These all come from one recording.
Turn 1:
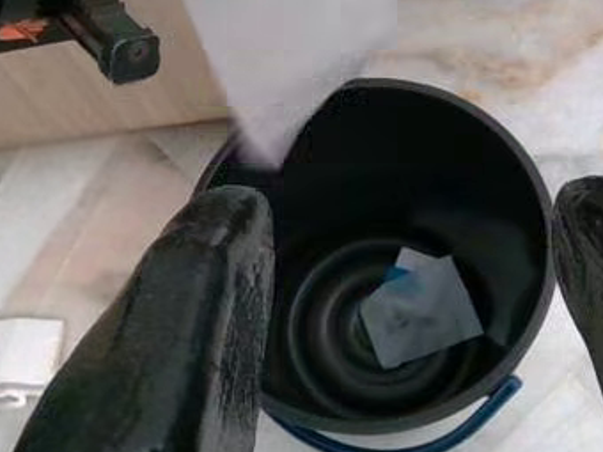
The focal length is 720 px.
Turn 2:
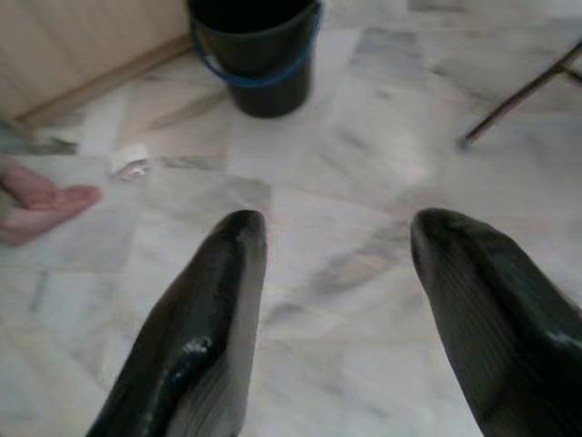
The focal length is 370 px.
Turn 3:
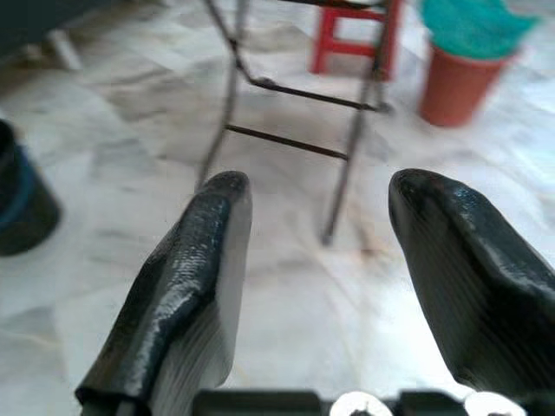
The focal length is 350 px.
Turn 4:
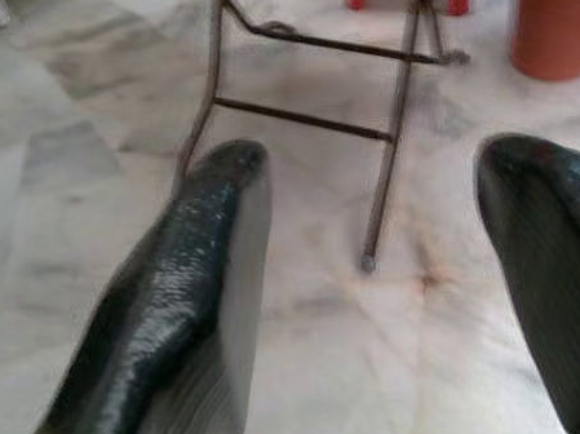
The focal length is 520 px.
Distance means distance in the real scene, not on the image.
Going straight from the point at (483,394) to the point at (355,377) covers 18.9 cm.
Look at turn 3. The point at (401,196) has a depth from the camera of 8.8 cm.
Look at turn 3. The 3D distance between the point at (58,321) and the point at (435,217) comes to 99.0 cm.
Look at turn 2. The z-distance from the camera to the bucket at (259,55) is 78.9 cm.
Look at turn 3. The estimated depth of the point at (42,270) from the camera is 91.5 cm.
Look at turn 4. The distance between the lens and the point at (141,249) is 6.5 cm.
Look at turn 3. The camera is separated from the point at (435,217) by 7.2 cm.
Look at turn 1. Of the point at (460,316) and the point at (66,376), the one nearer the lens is the point at (66,376).
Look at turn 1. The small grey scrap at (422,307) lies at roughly 78.4 cm from the camera.
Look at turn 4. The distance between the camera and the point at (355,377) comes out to 80.6 cm.
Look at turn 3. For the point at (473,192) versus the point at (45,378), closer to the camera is the point at (473,192).
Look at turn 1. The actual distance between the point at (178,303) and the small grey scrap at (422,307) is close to 73.6 cm.
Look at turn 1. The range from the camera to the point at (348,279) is 81.8 cm.
